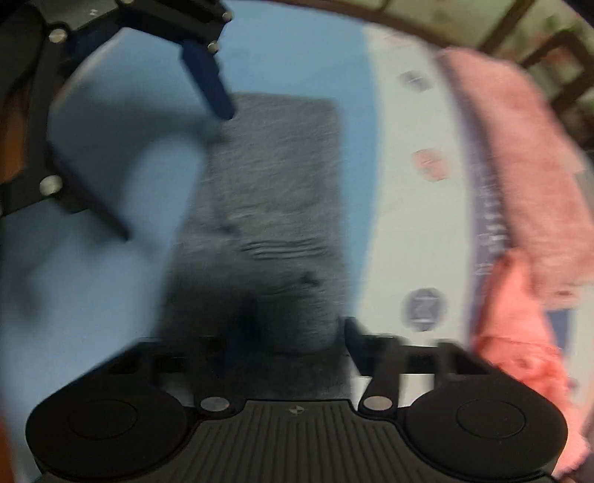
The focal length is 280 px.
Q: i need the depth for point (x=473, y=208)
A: About 250 millimeters
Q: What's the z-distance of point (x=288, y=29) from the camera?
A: About 304 millimeters
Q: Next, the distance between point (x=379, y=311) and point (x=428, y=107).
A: About 264 millimeters
